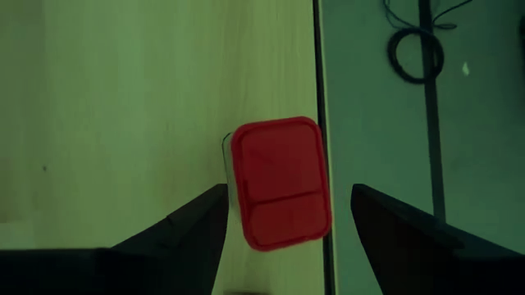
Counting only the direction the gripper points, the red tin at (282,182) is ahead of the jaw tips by 23 millimeters.
